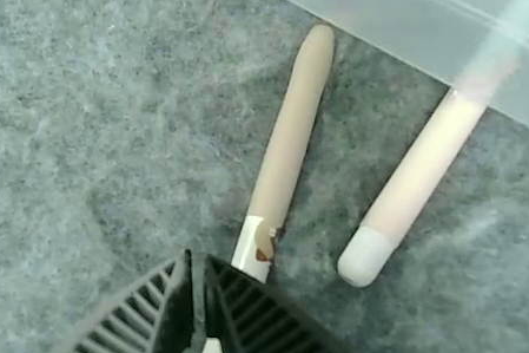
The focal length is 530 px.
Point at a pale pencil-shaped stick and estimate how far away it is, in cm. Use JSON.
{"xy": [387, 223], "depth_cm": 14.8}
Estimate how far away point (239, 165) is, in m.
0.164
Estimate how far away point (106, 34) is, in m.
0.173
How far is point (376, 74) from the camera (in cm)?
16.5
